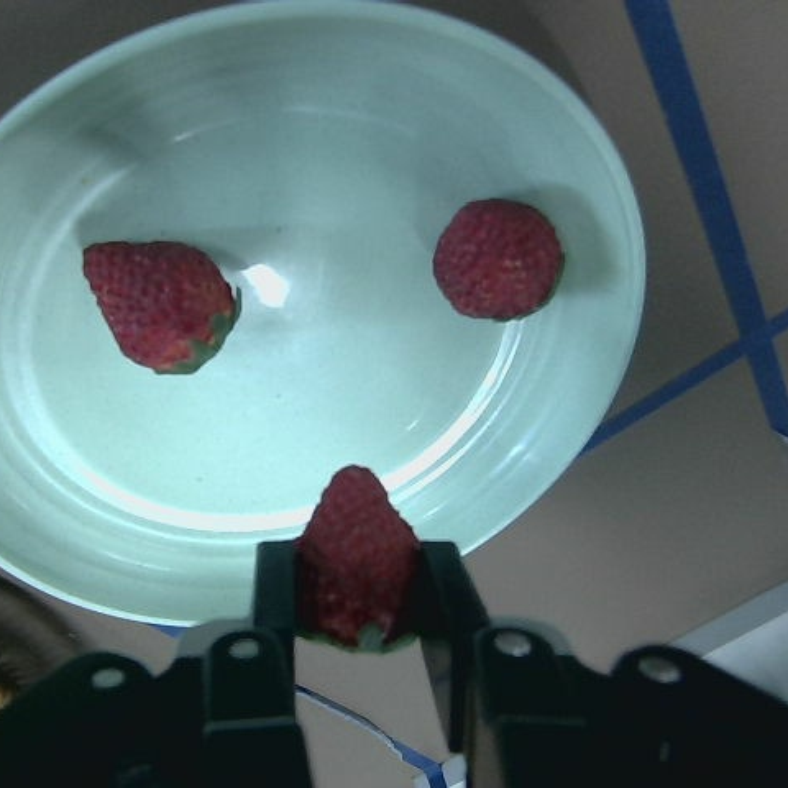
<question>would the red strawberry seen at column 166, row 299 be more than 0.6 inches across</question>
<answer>yes</answer>
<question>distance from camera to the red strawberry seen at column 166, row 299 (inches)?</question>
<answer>6.9 inches</answer>
